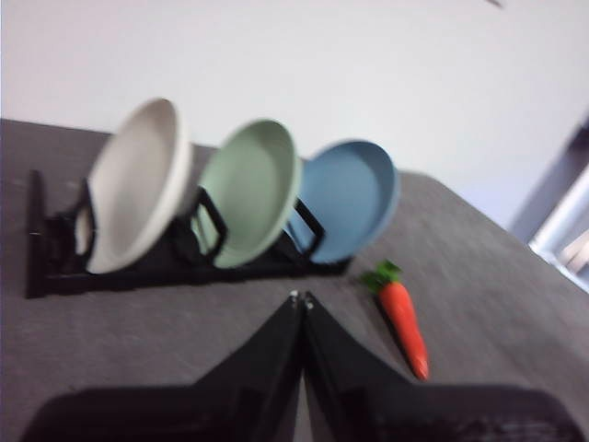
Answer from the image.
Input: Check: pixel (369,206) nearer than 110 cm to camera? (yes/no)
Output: yes
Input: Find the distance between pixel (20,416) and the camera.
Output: 31.9 cm
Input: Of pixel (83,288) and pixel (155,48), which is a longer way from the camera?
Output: pixel (155,48)
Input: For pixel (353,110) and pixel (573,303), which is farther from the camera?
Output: pixel (353,110)
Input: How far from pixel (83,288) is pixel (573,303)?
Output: 85.4 cm
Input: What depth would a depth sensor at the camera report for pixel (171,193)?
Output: 39.5 cm
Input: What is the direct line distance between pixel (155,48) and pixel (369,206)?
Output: 45.8 cm
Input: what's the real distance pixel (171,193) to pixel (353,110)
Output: 67.7 cm
